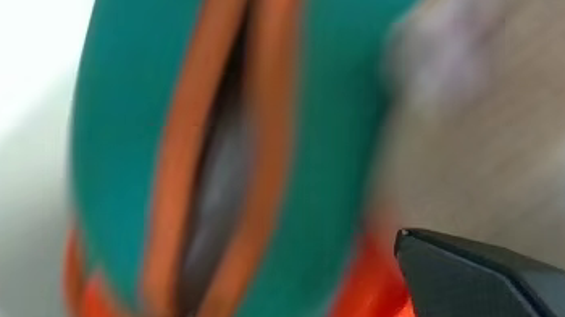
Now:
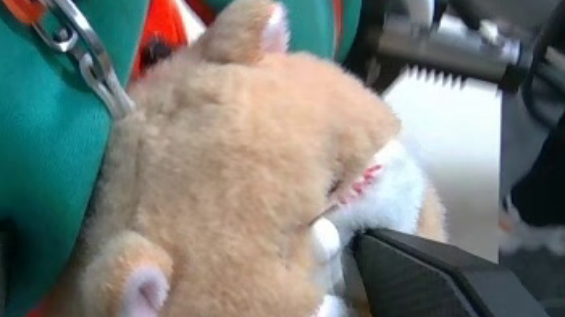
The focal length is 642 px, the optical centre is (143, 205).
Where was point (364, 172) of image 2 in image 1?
out of view
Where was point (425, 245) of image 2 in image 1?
on the gripper
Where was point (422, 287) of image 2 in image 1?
on the gripper
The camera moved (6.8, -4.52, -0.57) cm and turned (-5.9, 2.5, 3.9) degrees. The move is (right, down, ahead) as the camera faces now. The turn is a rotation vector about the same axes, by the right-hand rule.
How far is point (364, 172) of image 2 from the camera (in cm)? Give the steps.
In image 1: out of view, so can't triangulate
Depth ≈ 10.1 cm
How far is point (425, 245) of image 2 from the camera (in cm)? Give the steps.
In image 1: it moves with the camera, so can't triangulate
Depth ≈ 8.9 cm
